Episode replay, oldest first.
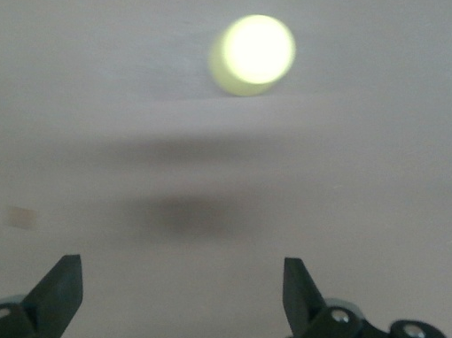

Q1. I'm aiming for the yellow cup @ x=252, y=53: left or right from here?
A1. right

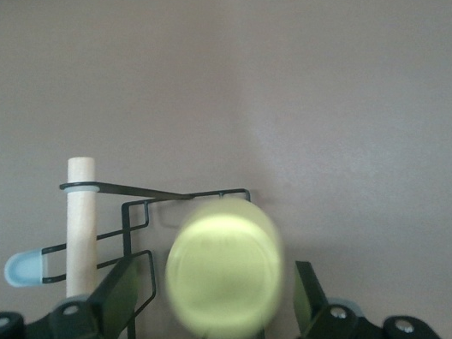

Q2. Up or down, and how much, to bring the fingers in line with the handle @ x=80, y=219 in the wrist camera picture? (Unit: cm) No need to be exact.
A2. up: 3

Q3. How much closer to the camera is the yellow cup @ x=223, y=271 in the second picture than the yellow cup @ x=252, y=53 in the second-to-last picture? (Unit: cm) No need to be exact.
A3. 12

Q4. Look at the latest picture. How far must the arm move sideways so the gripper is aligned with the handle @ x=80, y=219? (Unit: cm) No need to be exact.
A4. left: 7

